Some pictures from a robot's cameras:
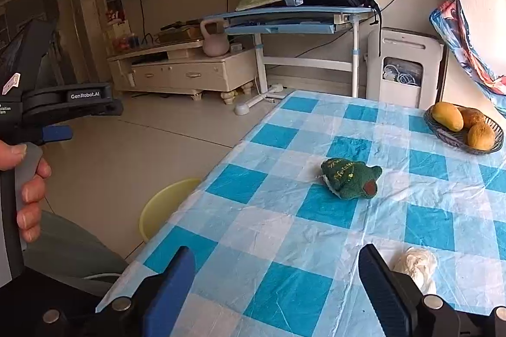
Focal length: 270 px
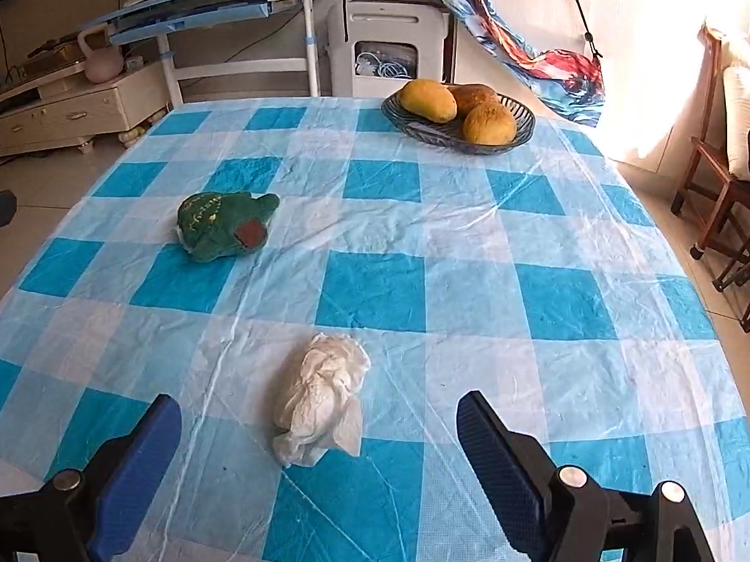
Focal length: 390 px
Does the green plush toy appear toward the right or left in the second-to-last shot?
right

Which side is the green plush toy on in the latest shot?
left

